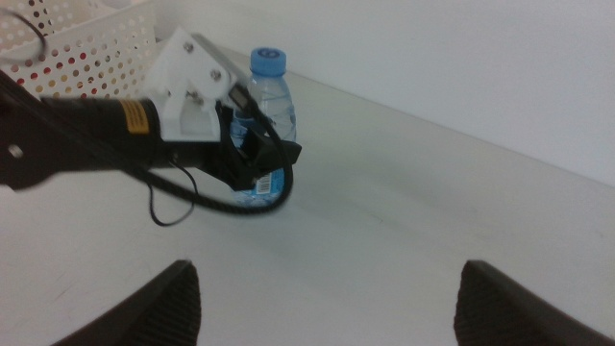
Prompt: Depth check: is the surface at (137, 216) in front of the surface at (211, 88) from the camera's point of view?
Options: Yes | No
Response: No

Prompt: What distance is the surface at (536, 270) from the camera at?
Options: 73 cm | 43 cm
Response: 43 cm

Prompt: Compute the norm of the vector from the surface at (137, 216) to the surface at (85, 274).
Options: 12 cm | 18 cm | 27 cm | 8 cm
Response: 8 cm

Prompt: the depth at the surface at (85, 274)?
Options: 62 cm | 42 cm | 132 cm | 90 cm
Response: 42 cm

Prompt: distance camera the surface at (63, 214)
Options: 77 cm | 48 cm | 30 cm
Response: 48 cm

Prompt: Check if the surface at (110, 250) is closer to camera than the surface at (27, 327).
Options: Yes | No
Response: No

